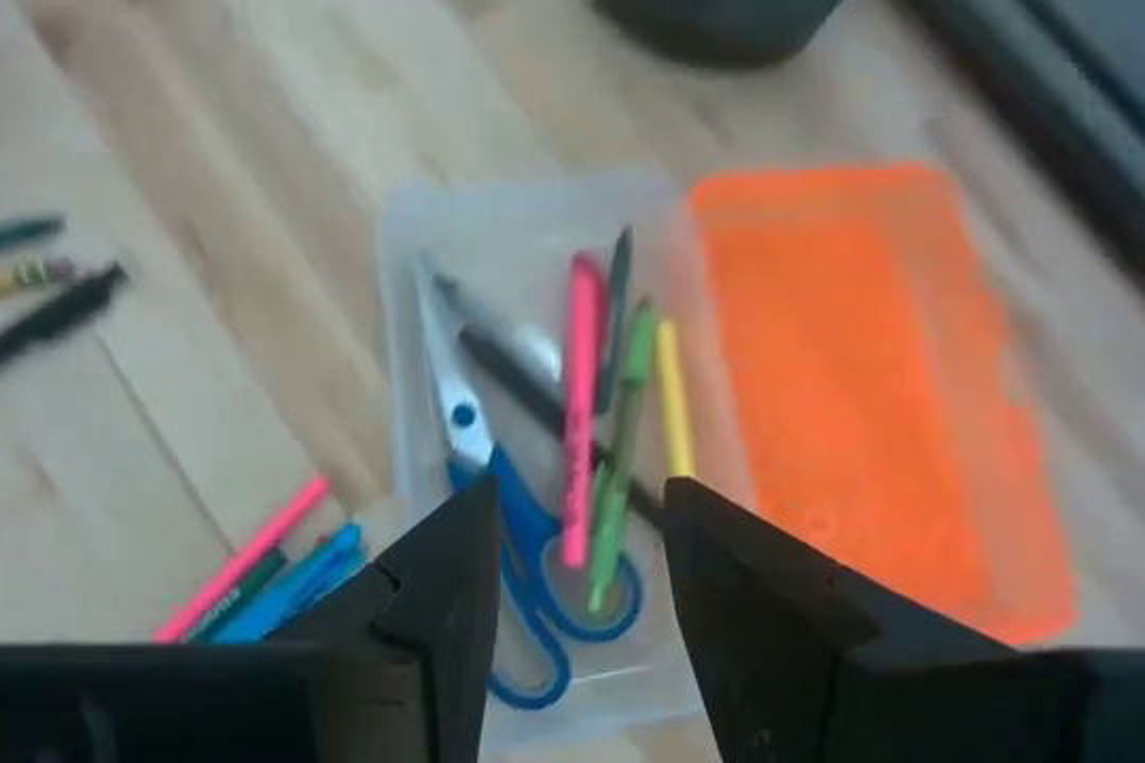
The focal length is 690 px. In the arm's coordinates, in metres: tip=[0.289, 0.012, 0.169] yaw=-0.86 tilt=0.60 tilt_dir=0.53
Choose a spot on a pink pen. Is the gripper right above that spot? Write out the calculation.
Pink pen: pixel (579, 403)
Going straight down, the gripper lands at: (489, 530)
Error right in the image ≈ 0.036 m
Error up in the image ≈ 0.051 m
Image right, in the arm's axes = (cos(yaw), sin(yaw)) = (cos(-0.86), sin(-0.86)) = (0.652, -0.758)
Image up, in the arm's axes = (-sin(yaw), cos(yaw)) = (0.758, 0.652)
Move = error right · image right + error up · image up = 0.036 · (0.652, -0.758) + 0.051 · (0.758, 0.652) = (0.062, 0.006) m
Target = tip + move = (0.289, 0.012) + (0.062, 0.006) = (0.351, 0.018) m
Distance to move = √(0.062² + 0.006²) = 0.062 m
Lined up (within 0.02 m)? 0.062 ≥ 0.02, so no
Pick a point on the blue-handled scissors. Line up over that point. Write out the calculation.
Blue-handled scissors: pixel (516, 556)
Going straight down, the gripper lands at: (489, 530)
Error right in the image ≈ 0.011 m
Error up in the image ≈ -0.011 m
Image right, in the arm's axes = (cos(yaw), sin(yaw)) = (cos(-0.86), sin(-0.86)) = (0.652, -0.758)
Image up, in the arm's axes = (-sin(yaw), cos(yaw)) = (0.758, 0.652)
Move = error right · image right + error up · image up = 0.011 · (0.652, -0.758) + (-0.011) · (0.758, 0.652) = (-0.001, -0.016) m
Target = tip + move = (0.289, 0.012) + (-0.001, -0.016) = (0.288, -0.004) m
Distance to move = √((-0.001)² + (-0.016)²) = 0.016 m
Already lined up (within 0.02 m)? 0.016 < 0.02, so yes
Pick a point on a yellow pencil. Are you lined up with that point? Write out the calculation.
Yellow pencil: pixel (673, 403)
Going straight down, the gripper lands at: (489, 530)
Error right in the image ≈ 0.075 m
Error up in the image ≈ 0.052 m
Image right, in the arm's axes = (cos(yaw), sin(yaw)) = (cos(-0.86), sin(-0.86)) = (0.652, -0.758)
Image up, in the arm's axes = (-sin(yaw), cos(yaw)) = (0.758, 0.652)
Move = error right · image right + error up · image up = 0.075 · (0.652, -0.758) + 0.052 · (0.758, 0.652) = (0.088, -0.023) m
Target = tip + move = (0.289, 0.012) + (0.088, -0.023) = (0.377, -0.011) m
Distance to move = √(0.088² + (-0.023)²) = 0.091 m
Lined up (within 0.02 m)? 0.091 ≥ 0.02, so no
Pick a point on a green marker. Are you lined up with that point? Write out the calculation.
Green marker: pixel (622, 458)
Going straight down, the gripper lands at: (489, 530)
Error right in the image ≈ 0.052 m
Error up in the image ≈ 0.029 m
Image right, in the arm's axes = (cos(yaw), sin(yaw)) = (cos(-0.86), sin(-0.86)) = (0.652, -0.758)
Image up, in the arm's axes = (-sin(yaw), cos(yaw)) = (0.758, 0.652)
Move = error right · image right + error up · image up = 0.052 · (0.652, -0.758) + 0.029 · (0.758, 0.652) = (0.056, -0.021) m
Target = tip + move = (0.289, 0.012) + (0.056, -0.021) = (0.345, -0.009) m
Distance to move = √(0.056² + (-0.021)²) = 0.060 m
Lined up (within 0.02 m)? 0.060 ≥ 0.02, so no
